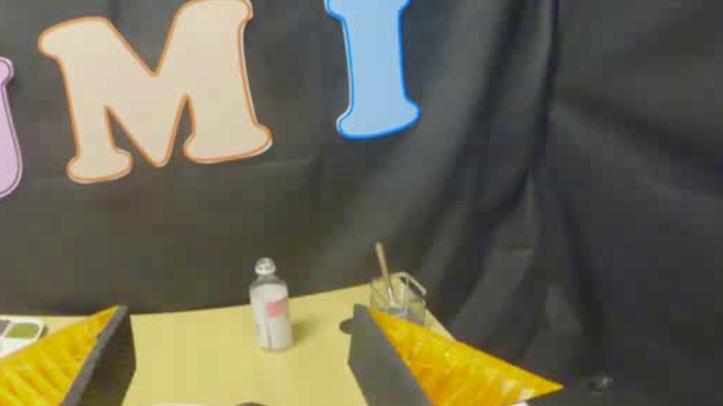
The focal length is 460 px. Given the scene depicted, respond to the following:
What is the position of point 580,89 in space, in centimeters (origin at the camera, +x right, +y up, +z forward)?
(46.4, 23.3, 83.2)

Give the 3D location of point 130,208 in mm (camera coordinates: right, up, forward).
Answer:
(-416, -24, 749)

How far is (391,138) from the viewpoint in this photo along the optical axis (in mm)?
873

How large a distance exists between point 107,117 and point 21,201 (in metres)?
0.263

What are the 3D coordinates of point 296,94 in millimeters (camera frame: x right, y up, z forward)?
(-114, 218, 776)

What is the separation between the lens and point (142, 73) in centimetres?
66.7

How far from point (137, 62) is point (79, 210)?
33.3 cm

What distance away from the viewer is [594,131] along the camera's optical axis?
32.52 inches

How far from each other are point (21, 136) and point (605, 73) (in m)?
1.110

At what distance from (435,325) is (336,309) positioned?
7.81 inches

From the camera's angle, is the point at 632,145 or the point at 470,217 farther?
the point at 470,217

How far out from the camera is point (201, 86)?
2.330ft

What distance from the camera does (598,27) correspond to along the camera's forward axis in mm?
749

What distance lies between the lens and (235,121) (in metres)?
0.752

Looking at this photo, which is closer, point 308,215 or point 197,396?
point 197,396

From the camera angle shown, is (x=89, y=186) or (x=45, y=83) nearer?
(x=45, y=83)

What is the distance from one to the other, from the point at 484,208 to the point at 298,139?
44.5cm

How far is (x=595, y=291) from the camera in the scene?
2.942 feet

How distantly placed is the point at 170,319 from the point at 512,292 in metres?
0.774

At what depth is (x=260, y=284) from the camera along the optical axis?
0.706 m

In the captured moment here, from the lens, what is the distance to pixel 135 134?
69.7 cm
